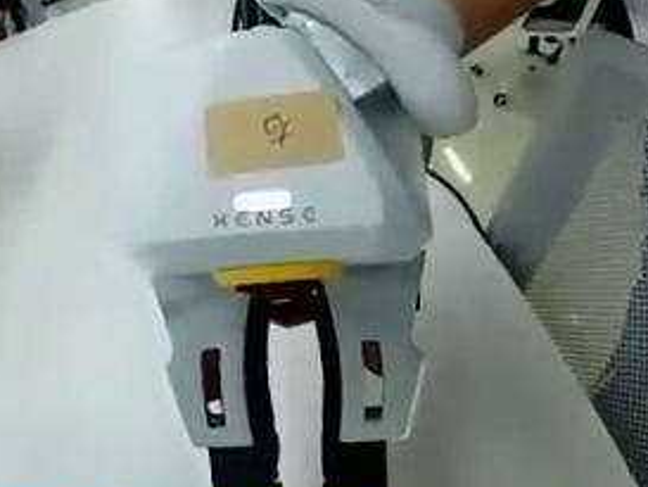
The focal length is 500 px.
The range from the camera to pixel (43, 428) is 254 mm.
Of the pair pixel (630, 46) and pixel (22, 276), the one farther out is pixel (22, 276).
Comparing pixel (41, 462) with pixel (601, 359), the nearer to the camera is pixel (41, 462).
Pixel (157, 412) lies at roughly 260 mm from the camera.
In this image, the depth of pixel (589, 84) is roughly 256 mm.
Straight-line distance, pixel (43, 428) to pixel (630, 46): 409 mm.
